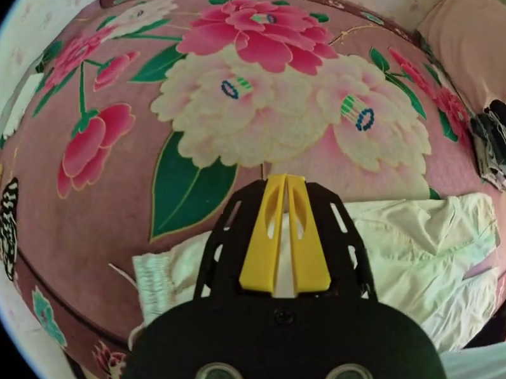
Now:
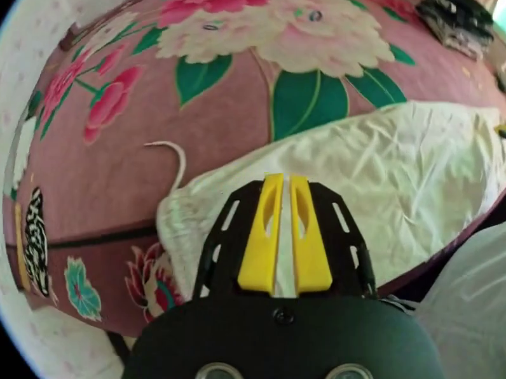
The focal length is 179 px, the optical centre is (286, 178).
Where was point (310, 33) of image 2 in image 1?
[348, 159]
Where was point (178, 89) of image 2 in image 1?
[154, 199]
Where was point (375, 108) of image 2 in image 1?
hidden
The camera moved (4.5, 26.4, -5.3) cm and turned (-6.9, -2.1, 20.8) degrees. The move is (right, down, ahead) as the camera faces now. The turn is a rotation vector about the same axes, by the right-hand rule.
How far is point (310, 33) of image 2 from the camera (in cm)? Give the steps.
Match in image 1: (348, 159)
Lens distortion: too large to triangulate
Depth by eye ≈ 38.8 cm
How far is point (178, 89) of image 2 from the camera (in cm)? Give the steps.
Match in image 1: (154, 199)
Lens distortion: too large to triangulate
Depth by eye ≈ 30.8 cm
